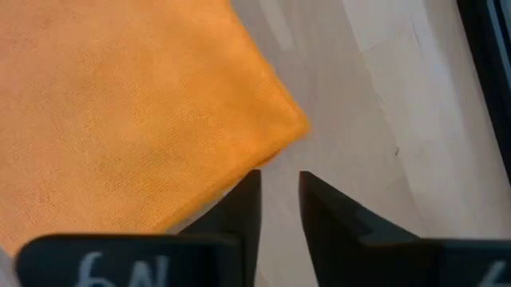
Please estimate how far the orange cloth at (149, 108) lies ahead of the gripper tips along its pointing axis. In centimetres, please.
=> 6.3
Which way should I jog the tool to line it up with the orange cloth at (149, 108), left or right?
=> left
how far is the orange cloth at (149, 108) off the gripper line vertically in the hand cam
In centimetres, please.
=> up 2.0
